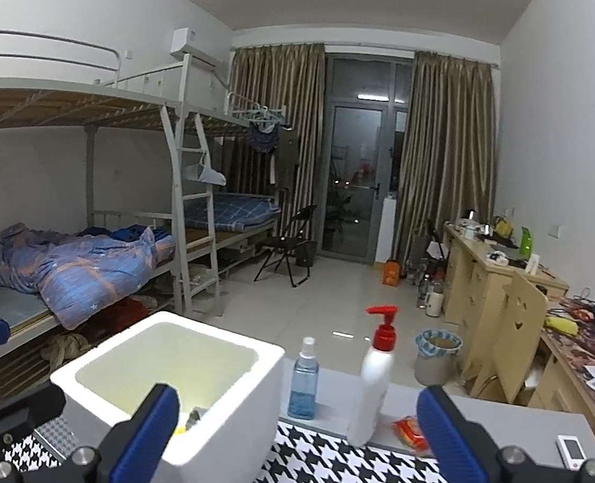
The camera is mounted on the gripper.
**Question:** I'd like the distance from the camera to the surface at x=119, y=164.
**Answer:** The distance between the lens and the surface at x=119, y=164 is 2.6 m.

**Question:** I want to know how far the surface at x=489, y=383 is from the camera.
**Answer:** The distance between the lens and the surface at x=489, y=383 is 1.2 m.

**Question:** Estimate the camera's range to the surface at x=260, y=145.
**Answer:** Relative to the camera, the surface at x=260, y=145 sits at a depth of 3.0 m.

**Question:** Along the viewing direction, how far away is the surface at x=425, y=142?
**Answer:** Relative to the camera, the surface at x=425, y=142 sits at a depth of 3.4 m.

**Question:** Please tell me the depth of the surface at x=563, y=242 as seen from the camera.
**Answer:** The z-distance from the camera to the surface at x=563, y=242 is 1.6 m.

